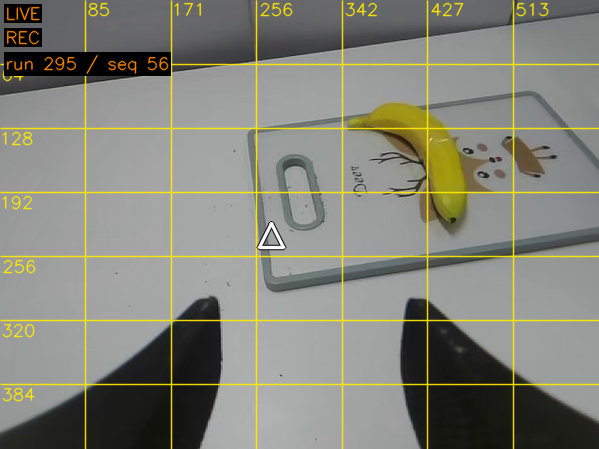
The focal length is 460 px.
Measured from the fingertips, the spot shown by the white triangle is 13.0 in away.
